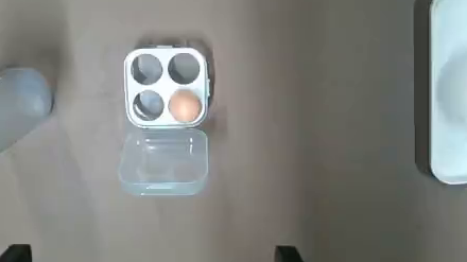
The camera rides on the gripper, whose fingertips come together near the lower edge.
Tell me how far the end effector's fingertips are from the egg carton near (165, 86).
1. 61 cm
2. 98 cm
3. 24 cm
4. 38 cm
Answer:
4
